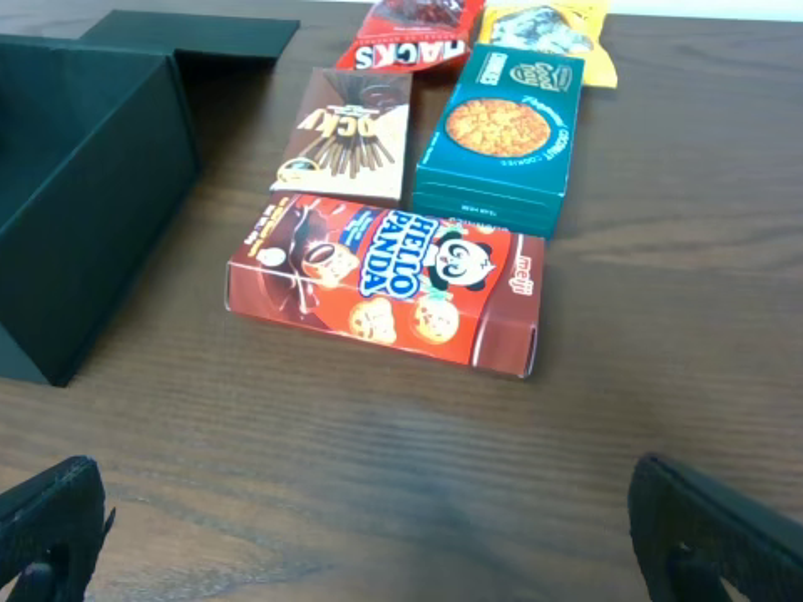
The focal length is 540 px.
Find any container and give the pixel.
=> (12, 184)
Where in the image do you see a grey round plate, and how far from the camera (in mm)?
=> Not in the image.
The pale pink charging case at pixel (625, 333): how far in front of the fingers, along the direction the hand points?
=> Not found.
